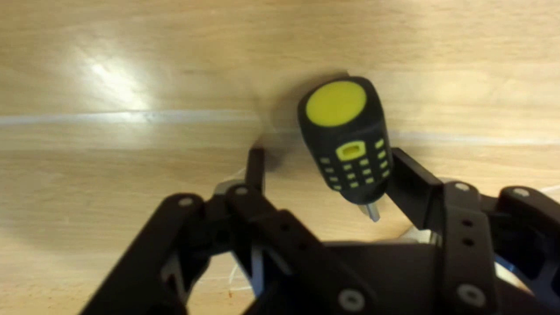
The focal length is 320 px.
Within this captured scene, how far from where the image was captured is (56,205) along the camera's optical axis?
193mm

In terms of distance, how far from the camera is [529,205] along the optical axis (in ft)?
0.361

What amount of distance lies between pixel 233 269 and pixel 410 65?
0.189 meters

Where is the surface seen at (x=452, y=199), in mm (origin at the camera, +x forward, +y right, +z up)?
(113, 60, -15)

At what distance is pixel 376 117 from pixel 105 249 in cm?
20.2

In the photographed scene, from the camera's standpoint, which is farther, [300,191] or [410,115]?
[300,191]

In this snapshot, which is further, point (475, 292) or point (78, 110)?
point (78, 110)

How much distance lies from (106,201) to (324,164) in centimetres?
13.5

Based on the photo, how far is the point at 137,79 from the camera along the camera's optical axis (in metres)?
0.140

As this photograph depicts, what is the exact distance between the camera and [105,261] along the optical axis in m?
0.233

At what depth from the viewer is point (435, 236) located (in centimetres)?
8.9

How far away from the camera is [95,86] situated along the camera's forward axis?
0.142m

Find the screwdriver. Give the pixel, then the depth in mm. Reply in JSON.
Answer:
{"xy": [346, 140], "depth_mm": 124}

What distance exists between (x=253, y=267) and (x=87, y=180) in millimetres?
127

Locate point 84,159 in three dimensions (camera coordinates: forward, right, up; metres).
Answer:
(0.170, -0.102, -0.001)

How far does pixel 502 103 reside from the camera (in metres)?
0.148

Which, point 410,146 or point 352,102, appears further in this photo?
point 410,146

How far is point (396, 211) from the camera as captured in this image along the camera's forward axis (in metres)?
0.196
